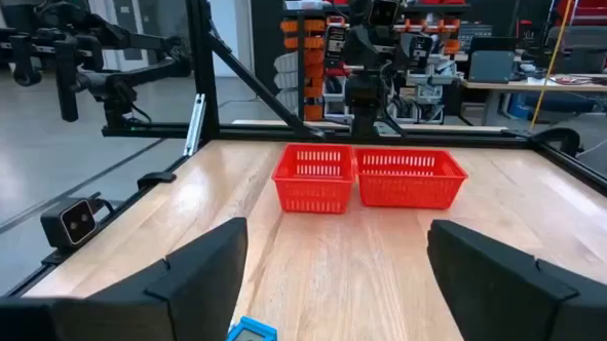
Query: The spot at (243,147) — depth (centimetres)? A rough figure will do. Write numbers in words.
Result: Fifty-five centimetres
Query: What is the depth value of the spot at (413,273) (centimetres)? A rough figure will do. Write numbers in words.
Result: Thirty centimetres
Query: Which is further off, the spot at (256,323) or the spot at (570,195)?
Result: The spot at (570,195)
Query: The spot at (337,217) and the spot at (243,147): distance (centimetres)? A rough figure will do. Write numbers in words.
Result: Twenty-four centimetres
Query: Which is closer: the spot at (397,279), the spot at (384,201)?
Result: The spot at (397,279)
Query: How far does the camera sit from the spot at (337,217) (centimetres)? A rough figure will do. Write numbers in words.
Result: Thirty-eight centimetres
